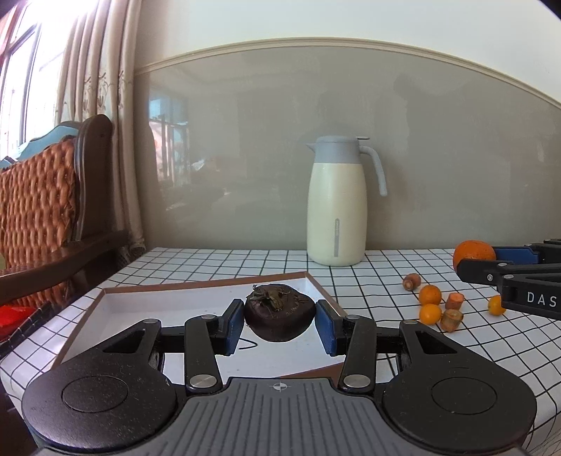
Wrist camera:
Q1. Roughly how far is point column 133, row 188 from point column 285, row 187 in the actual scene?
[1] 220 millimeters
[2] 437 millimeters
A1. 2

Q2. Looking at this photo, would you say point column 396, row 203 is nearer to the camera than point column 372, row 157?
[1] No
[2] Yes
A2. 1

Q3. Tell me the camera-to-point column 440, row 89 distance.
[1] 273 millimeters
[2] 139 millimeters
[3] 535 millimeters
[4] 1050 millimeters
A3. 3

